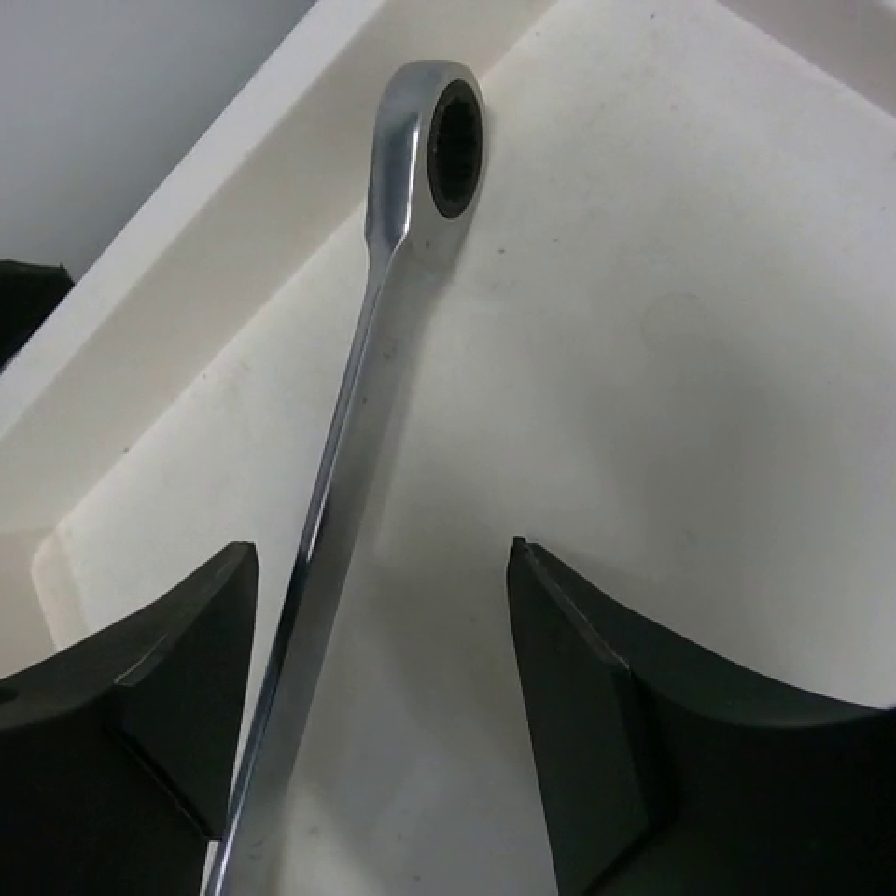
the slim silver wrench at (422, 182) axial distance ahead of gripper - 6.2 cm.
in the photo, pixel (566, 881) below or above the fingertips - Below.
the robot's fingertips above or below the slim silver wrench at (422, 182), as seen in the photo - Below.
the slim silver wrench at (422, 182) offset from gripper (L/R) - 0.9 cm right.
